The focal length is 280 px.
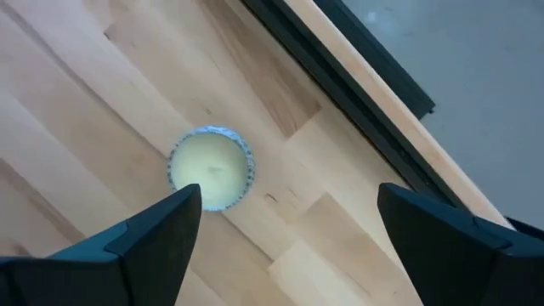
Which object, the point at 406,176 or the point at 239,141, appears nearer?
the point at 239,141

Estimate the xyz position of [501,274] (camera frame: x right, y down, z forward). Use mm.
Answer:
(50, 27, 60)

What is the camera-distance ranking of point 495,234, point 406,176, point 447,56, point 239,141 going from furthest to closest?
1. point 447,56
2. point 406,176
3. point 239,141
4. point 495,234

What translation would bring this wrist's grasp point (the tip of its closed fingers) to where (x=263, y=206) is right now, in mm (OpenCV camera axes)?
(-16, 26, 124)

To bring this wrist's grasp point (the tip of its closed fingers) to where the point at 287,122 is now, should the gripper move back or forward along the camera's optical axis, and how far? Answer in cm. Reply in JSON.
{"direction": "forward", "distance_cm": 11.8}

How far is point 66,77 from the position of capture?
0.724 ft

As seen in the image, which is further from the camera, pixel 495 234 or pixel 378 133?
pixel 378 133

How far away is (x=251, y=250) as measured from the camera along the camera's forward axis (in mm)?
236

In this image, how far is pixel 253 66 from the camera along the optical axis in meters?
0.222

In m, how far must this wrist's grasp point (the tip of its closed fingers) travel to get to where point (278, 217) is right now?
0.130

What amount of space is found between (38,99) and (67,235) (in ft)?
0.374

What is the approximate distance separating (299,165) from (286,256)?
0.260ft

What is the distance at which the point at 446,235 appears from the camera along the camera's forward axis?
0.243 ft

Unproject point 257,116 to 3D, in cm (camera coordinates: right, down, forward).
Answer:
(-1.0, -3.0, 22.6)

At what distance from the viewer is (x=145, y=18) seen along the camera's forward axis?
0.217 m

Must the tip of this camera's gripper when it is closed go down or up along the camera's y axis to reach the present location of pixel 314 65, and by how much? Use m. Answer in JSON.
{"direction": "up", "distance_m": 0.084}

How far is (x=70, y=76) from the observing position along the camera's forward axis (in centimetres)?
22.1

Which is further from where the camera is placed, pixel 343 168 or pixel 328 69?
pixel 343 168

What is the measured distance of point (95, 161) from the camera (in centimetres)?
22.7

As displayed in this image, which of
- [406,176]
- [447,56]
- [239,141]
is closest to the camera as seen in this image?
[239,141]

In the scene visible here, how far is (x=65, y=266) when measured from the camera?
43mm

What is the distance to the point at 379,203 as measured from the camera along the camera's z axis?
0.363 feet

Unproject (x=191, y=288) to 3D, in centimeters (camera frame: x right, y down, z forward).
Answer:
(-6.8, 11.8, 23.9)

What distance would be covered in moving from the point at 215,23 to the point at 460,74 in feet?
1.784

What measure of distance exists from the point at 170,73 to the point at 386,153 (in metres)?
0.182

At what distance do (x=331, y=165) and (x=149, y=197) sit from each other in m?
0.154

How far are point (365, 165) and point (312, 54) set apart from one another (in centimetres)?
10.0
